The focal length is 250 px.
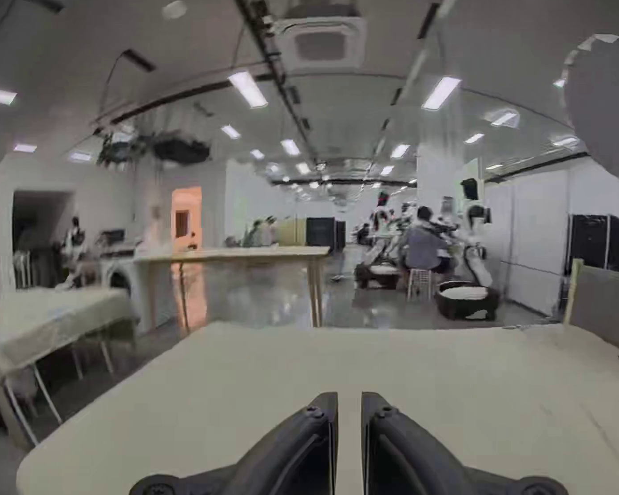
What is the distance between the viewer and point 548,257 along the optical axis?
2.00 m

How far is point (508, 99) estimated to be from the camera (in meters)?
4.91

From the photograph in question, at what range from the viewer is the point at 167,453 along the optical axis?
0.37 meters

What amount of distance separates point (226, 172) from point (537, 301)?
24.436ft

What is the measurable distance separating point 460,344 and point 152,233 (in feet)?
26.39

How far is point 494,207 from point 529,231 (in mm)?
907

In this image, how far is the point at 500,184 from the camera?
9.737ft

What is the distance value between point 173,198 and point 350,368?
804.7 cm

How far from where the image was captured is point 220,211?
693.9 cm

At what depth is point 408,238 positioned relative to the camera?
303.3 cm

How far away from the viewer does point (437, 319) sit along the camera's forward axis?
7.670 ft

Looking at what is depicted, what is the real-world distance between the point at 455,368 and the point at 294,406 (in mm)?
542

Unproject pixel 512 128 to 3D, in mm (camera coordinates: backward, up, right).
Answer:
(-6000, 4316, 6403)

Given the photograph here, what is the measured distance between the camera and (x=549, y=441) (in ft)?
0.83

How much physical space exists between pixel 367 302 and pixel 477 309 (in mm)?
1393

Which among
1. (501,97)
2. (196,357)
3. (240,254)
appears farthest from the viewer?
(501,97)

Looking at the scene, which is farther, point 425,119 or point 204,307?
point 425,119

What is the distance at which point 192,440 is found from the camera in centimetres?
42.0

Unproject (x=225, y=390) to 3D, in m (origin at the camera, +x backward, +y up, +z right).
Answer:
(-0.636, -0.404, -0.261)

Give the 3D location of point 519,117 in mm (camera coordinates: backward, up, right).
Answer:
(-5383, 4451, 6188)

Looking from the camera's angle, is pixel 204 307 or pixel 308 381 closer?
pixel 308 381

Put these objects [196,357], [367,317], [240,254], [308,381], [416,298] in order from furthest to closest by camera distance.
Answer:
[416,298]
[367,317]
[240,254]
[196,357]
[308,381]

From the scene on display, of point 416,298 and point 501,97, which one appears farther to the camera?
point 501,97
